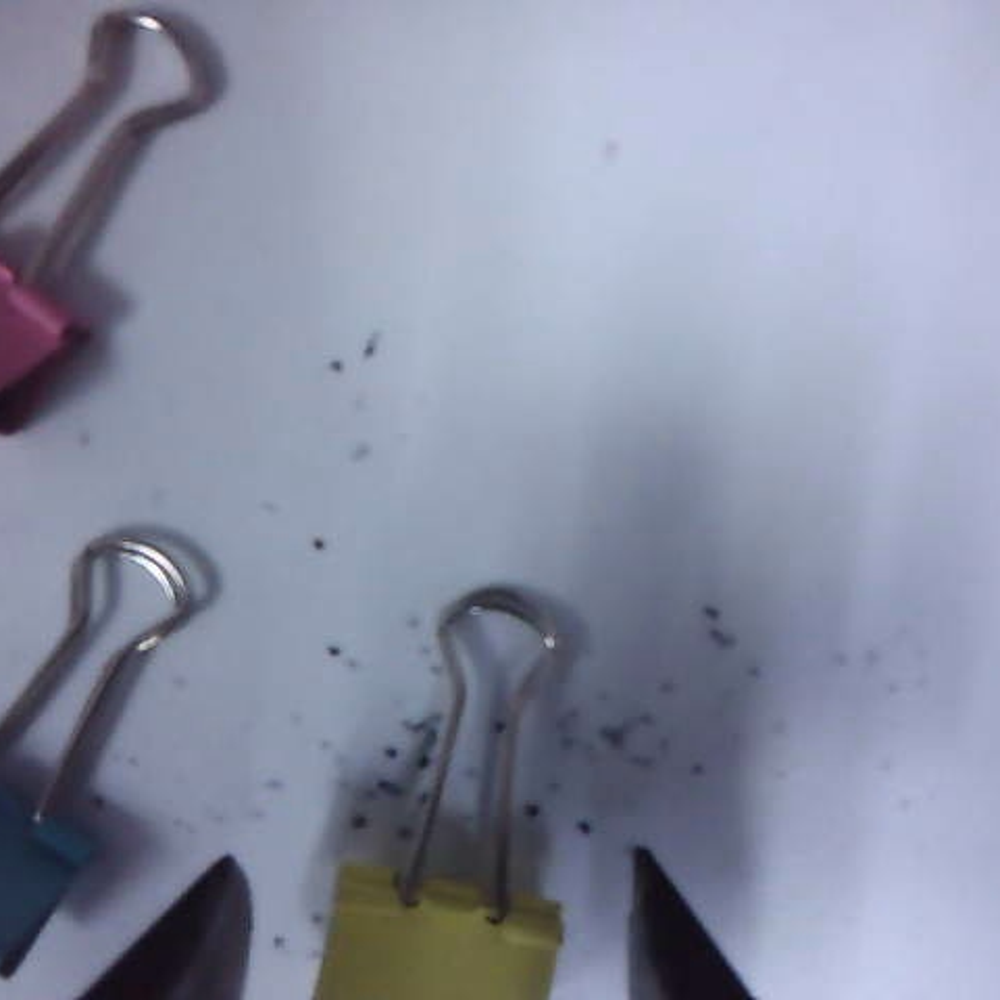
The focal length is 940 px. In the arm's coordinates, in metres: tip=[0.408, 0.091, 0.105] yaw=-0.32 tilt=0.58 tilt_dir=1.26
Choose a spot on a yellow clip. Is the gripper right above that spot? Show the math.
Yellow clip: pixel (444, 926)
Where the gripper would land: (463, 811)
Gap right in the image ≈ -0.001 m
Gap up in the image ≈ -0.010 m
Image right, in the arm's axes = (cos(yaw), sin(yaw)) = (cos(-0.32), sin(-0.32)) = (0.949, -0.315)
Image up, in the arm's axes = (-sin(yaw), cos(yaw)) = (0.315, 0.949)
Move = gap right × image right + gap up × image up = -0.001 × (0.949, -0.315) + (-0.010) × (0.315, 0.949) = (-0.004, -0.009) m
Goal = tip + move = (0.408, 0.091) + (-0.004, -0.009) = (0.404, 0.082) m
Length of the move = √((-0.004)² + (-0.009)²) = 0.010 m
Lined up (within 0.02 m)? 0.010 < 0.02, so yes
